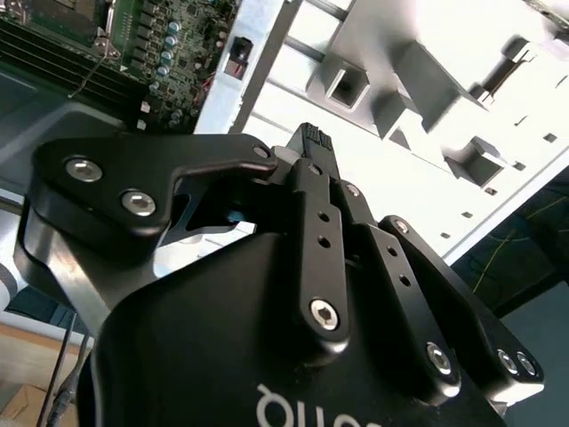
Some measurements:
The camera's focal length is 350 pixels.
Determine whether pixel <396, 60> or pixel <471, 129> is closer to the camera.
pixel <471, 129>
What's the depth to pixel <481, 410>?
7.9 cm
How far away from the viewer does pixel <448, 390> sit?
6.9 cm
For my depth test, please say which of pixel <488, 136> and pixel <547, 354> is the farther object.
pixel <547, 354>
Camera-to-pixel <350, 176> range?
41.1 cm
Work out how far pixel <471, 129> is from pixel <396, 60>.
14.2 cm
